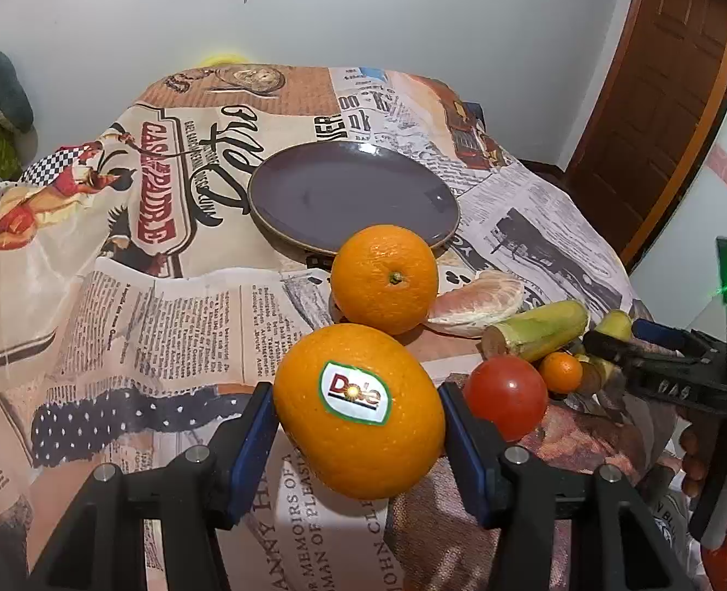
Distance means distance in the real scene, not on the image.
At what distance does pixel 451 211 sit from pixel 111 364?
0.976 ft

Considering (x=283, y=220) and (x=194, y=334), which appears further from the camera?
(x=283, y=220)

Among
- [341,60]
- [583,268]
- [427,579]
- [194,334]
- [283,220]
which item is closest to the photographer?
[427,579]

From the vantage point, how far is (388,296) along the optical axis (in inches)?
7.32

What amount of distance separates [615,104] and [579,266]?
2.009m

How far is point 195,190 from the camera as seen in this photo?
0.933 ft

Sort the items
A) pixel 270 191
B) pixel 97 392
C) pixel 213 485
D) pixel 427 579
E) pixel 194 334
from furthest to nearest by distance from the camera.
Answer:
pixel 270 191
pixel 194 334
pixel 97 392
pixel 427 579
pixel 213 485

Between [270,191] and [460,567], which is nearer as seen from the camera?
[460,567]

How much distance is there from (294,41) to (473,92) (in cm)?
92.2

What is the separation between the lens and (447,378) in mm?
198

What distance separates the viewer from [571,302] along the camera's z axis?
0.751 ft

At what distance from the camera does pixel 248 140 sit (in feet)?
1.220

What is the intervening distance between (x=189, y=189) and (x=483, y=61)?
1639 millimetres

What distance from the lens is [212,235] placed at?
251 mm

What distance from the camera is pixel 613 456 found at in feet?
0.517

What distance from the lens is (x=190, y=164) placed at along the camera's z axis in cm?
32.8

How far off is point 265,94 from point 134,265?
40.7cm

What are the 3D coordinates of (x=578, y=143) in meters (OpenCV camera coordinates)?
(1.434, -1.018, 1.741)

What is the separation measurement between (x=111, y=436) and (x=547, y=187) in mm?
566

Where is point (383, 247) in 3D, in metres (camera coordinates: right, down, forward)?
(0.011, -0.027, 0.188)

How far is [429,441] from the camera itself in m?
0.087

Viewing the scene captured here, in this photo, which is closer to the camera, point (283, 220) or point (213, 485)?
point (213, 485)

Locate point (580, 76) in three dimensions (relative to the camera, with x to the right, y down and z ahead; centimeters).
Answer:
(135.6, -137.2, 142.4)
